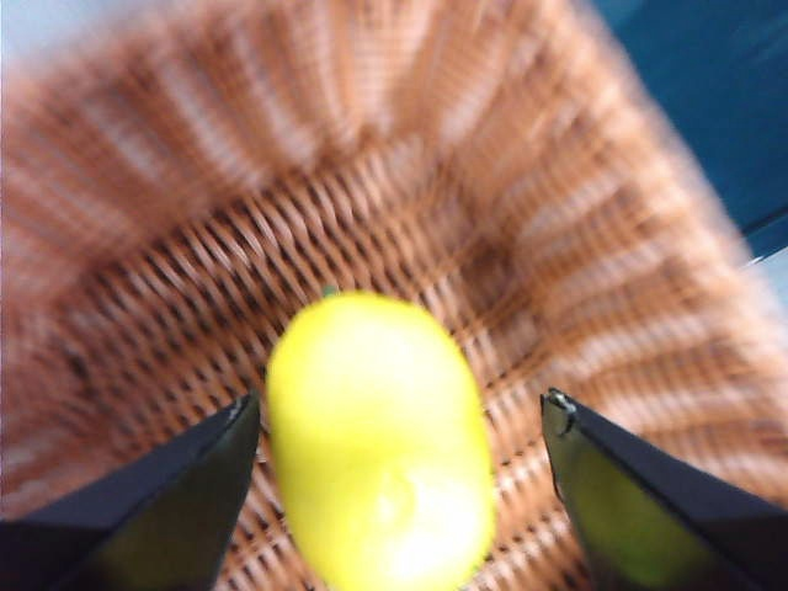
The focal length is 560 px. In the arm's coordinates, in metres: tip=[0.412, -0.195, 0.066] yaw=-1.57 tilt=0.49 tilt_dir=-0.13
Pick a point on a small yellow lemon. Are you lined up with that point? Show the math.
Small yellow lemon: at (379, 445)
Going straight down, the gripper lands at: (403, 409)
Offset right in the picture ≈ -0.006 m
Offset up in the picture ≈ -0.007 m
Picture right, in the arm's axes = (cos(yaw), sin(yaw)) = (cos(-1.57), sin(-1.57)) = (0.001, -1.000)
Picture up, in the arm's axes = (-sin(yaw), cos(yaw)) = (1.000, 0.001)
Move = offset right × picture right + offset up × picture up = -0.006 × (0.001, -1.000) + (-0.007) × (1.000, 0.001) = (-0.007, 0.006) m
New position = tip + move = (0.412, -0.195) + (-0.007, 0.006) = (0.405, -0.189) m
Length of the move = √((-0.007)² + 0.006²) = 0.009 m
Lined up (within 0.02 m)? 0.009 < 0.02, so yes
